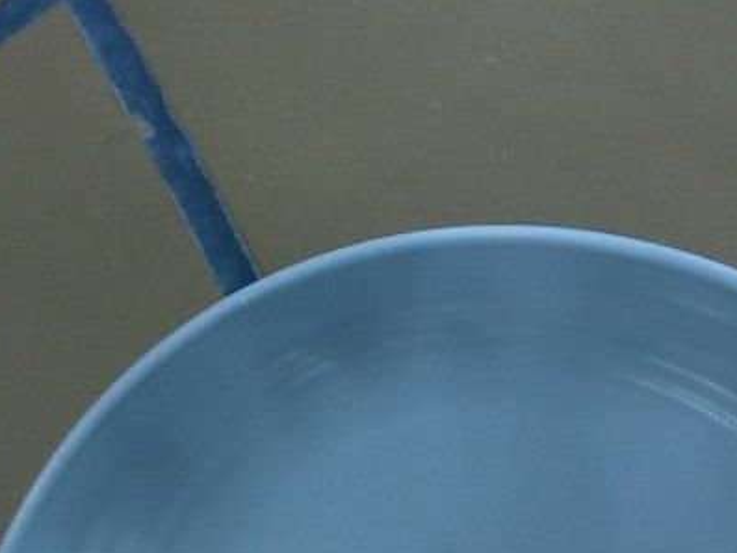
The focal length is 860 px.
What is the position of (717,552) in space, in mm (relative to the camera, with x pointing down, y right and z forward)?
(49, 62, 147)

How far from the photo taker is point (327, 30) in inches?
7.41

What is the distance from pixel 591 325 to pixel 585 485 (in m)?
0.030

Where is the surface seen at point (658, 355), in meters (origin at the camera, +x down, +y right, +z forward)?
(0.014, 0.051, 0.149)

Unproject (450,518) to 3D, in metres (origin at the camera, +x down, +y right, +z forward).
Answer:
(0.046, 0.016, 0.162)

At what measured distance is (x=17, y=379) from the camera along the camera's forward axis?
0.193m

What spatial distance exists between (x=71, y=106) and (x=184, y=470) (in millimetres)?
90

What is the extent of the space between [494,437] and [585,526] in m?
0.023

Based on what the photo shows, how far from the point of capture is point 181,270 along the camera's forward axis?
7.39 inches

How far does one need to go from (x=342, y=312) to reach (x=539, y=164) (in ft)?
0.166

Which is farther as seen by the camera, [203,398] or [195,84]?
[195,84]

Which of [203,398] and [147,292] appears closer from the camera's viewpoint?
[203,398]

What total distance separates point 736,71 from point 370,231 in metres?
0.078

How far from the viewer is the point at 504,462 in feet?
0.526

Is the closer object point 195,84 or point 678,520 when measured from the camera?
point 678,520

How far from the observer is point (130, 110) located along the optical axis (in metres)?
0.197

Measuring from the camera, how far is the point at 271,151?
18.7 centimetres

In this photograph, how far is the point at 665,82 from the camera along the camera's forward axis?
169mm

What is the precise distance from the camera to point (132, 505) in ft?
0.537

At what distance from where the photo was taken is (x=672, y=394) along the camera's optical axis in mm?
151

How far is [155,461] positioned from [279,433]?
24mm
